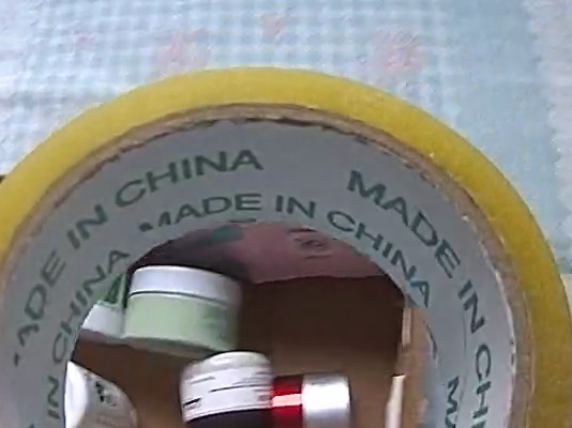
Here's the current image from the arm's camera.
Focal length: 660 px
<question>Which direction, as seen by the camera, would carry the white-lidded jar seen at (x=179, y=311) toward the yellow tape roll rather than away from it: left or right?</question>
<answer>Right</answer>
<question>To put a marker next to the white-lidded jar on the side nearest the yellow tape roll, should it go on the right or left of the white-lidded jar in the photo?</question>
<answer>Right</answer>
<question>If the rule is 'grab the yellow tape roll unless it is farther from the camera than the white-lidded jar', should the yellow tape roll be grabbed?</question>
<answer>Yes</answer>
<question>If they were matching objects, which would take up more pixels in this wrist-camera shot, the yellow tape roll or the white-lidded jar?</question>
<answer>The yellow tape roll</answer>
